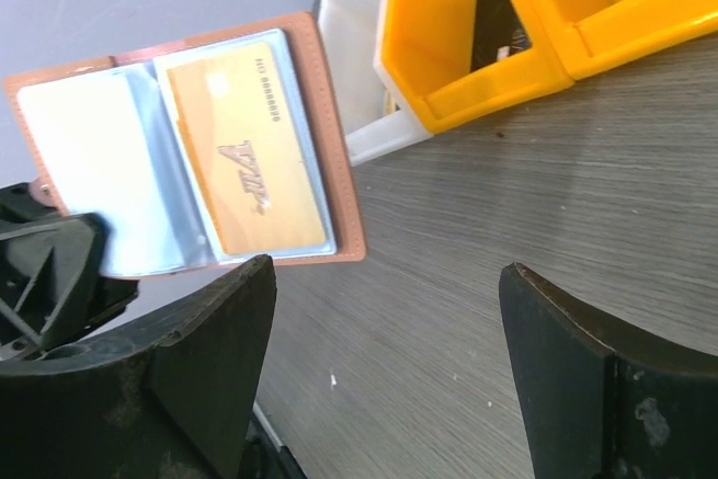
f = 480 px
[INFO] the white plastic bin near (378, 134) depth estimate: 39.1cm
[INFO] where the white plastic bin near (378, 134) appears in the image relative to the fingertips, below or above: above
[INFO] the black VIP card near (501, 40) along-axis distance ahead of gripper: 22.9cm
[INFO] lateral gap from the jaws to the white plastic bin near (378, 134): 1.2cm to the left
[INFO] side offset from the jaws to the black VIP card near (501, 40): 7.7cm to the right
